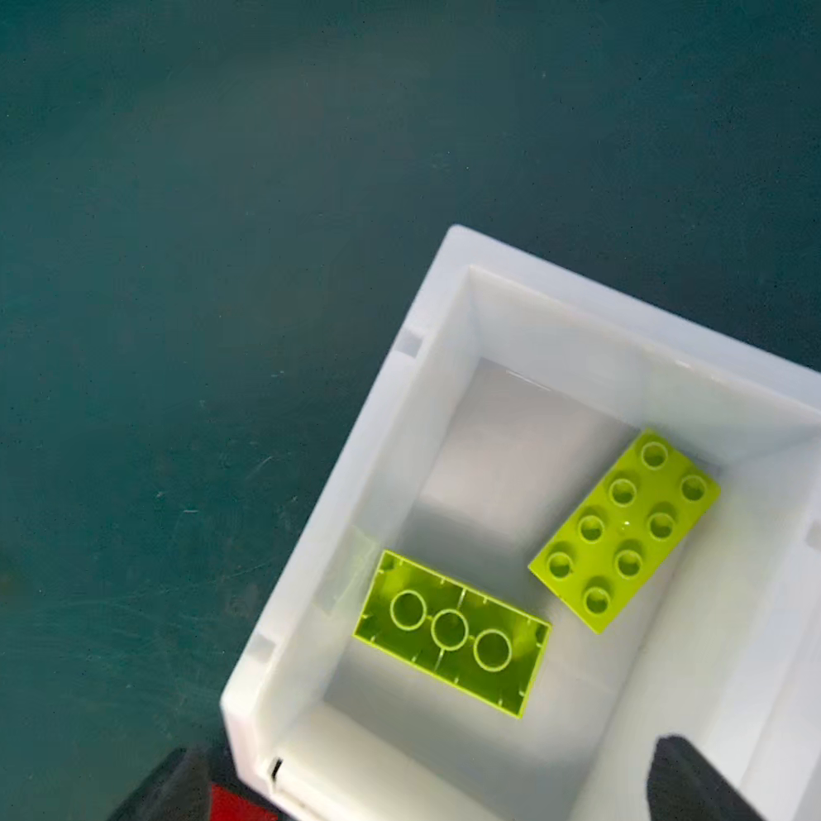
How far is the green brick at pixel (451, 631) laterally from where the fingertips are in centimetres? A rough figure will do. Tell me briefly.
It comes to 2 centimeters to the right.

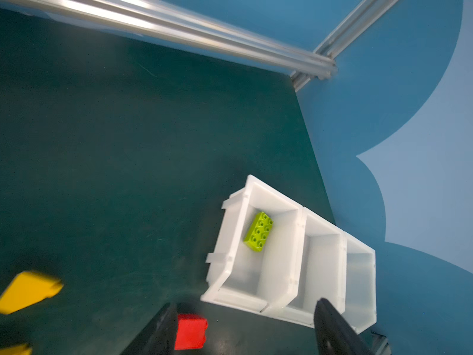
How far is the end container at pixel (276, 196) laterally from where the fingertips are in centimetres? A rough figure will do. Tell me briefly.
It comes to 6 centimeters to the right.

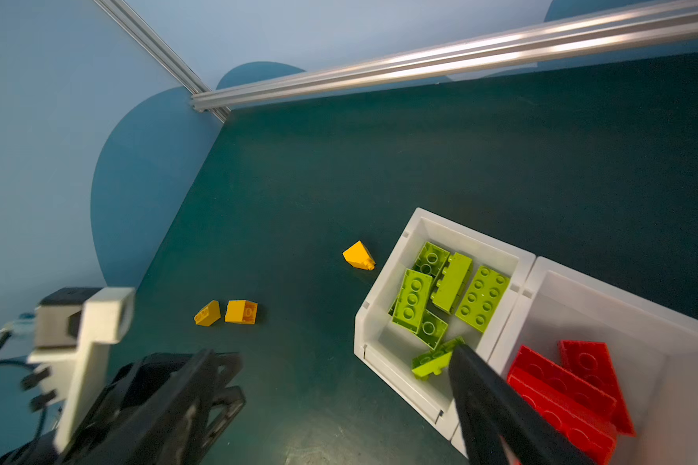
How far is the red legos at pixel (567, 380) laterally from where the fingertips are in centimetres? A rough figure will do. Tell me briefly.
It comes to 21 centimeters to the right.

